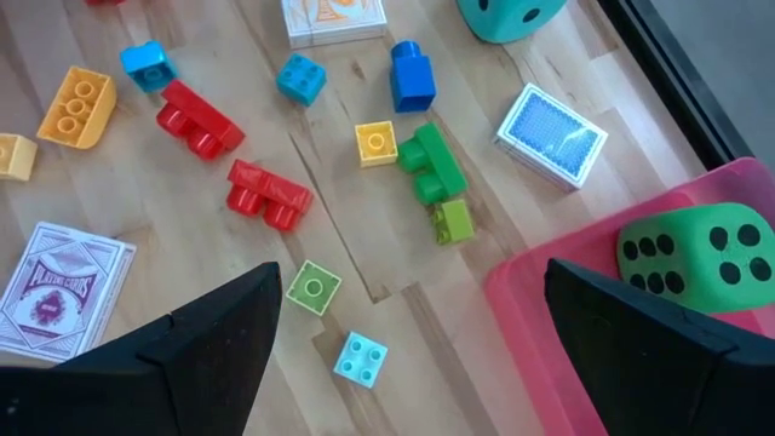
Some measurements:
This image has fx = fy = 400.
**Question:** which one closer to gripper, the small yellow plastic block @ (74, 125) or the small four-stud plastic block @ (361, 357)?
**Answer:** The small four-stud plastic block.

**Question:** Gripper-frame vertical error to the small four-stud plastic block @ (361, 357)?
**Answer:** Down by 15.2 cm.

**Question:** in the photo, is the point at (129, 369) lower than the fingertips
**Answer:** Yes.

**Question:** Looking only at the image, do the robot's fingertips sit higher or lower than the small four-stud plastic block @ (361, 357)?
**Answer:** Higher.

